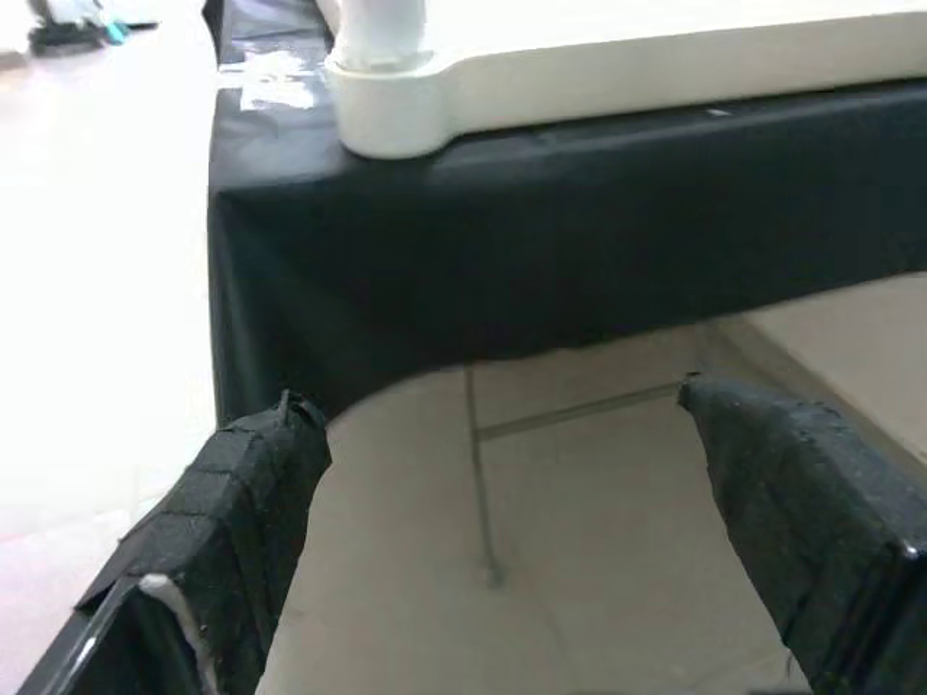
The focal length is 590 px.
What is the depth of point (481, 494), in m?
0.95
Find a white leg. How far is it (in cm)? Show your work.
Pixel: (381, 32)
Endpoints: (338, 36), (423, 36)
Span in pixels = 423 − 338 = 85 px
Physical span ≈ 3.6 cm
Distance = focal length × physical span / span in pixels = 590 × 3.6 / 85 = 25.0 cm
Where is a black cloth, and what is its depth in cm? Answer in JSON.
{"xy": [365, 274], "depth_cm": 28.5}
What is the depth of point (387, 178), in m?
0.27
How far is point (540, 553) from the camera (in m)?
0.88
